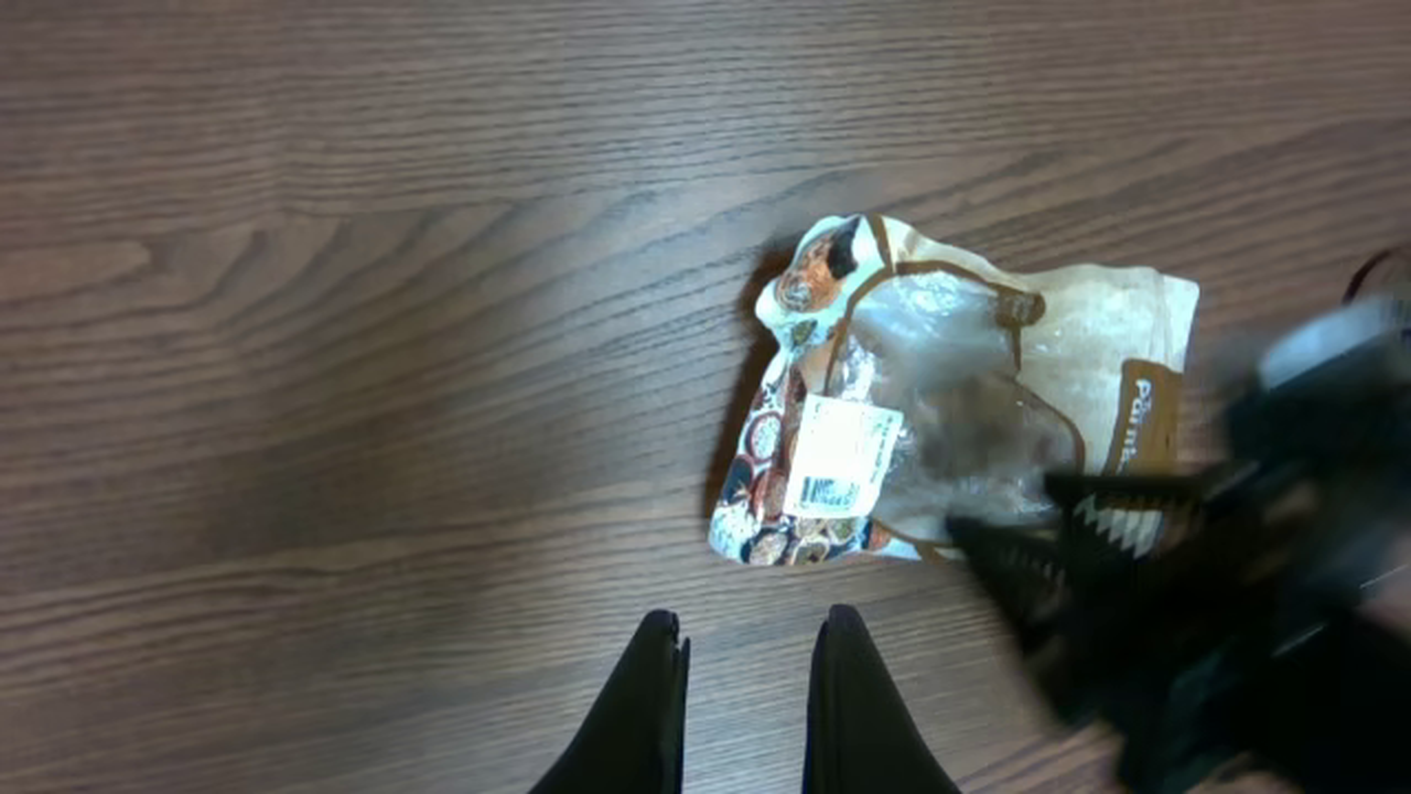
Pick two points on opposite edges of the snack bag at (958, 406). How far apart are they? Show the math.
True size ≈ 13.5 cm
Opposite edges: (930, 555), (987, 260)
Apparent size = sqrt((987 - 930)^2 + (555 - 260)^2) = 300 px
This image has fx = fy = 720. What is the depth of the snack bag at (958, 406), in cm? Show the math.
Distance = focal length * true size / apparent size = 720 * 13.5 / 300 = 32.4 cm
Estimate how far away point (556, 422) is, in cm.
29.4
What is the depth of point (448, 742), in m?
0.301
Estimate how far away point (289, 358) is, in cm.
27.2
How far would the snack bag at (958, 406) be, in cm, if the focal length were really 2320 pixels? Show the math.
Distance = focal length * true size / apparent size = 2320 * 13.5 / 300 = 104.4 cm
